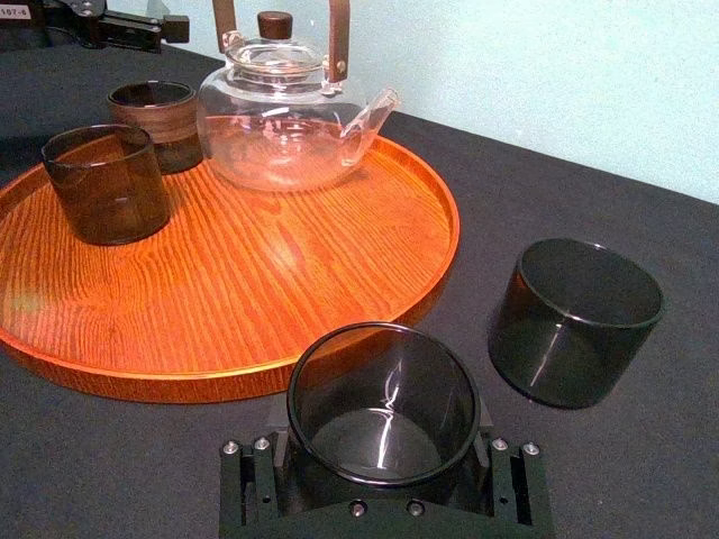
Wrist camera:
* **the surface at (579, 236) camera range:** 34.4 centimeters.
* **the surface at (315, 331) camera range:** 24.7 centimeters.
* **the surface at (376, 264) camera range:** 29.8 centimeters.
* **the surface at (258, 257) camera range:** 29.7 centimeters.
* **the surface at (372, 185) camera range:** 38.2 centimeters.
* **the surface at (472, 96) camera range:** 49.4 centimeters.
